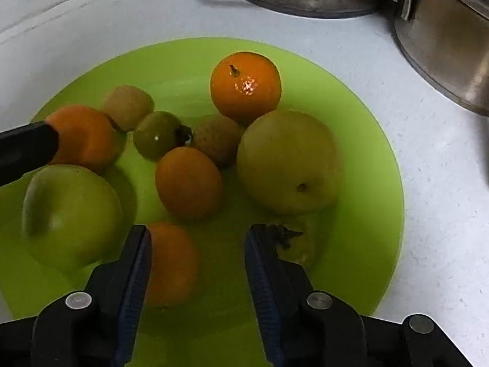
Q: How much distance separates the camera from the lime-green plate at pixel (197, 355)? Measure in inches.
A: About 4.9 in.
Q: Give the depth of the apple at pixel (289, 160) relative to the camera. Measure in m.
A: About 0.142 m.
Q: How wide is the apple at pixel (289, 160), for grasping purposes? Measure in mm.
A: About 46 mm.
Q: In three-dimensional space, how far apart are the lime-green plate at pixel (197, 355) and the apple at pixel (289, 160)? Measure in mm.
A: About 90 mm.
